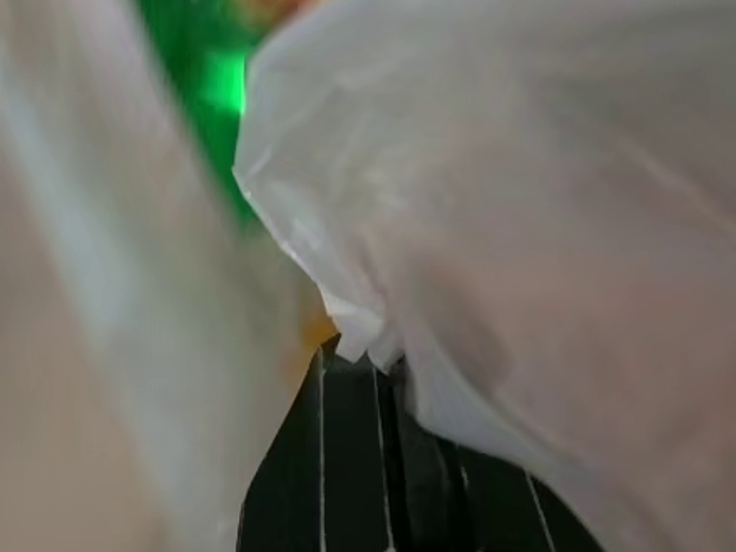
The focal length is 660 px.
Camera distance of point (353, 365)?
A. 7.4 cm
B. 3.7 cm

A

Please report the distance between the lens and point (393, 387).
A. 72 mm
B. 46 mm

A

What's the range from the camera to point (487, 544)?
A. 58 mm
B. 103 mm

A

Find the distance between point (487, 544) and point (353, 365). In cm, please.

2.4 cm.

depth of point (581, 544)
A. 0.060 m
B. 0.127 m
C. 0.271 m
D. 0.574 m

A

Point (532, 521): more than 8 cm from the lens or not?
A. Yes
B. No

B

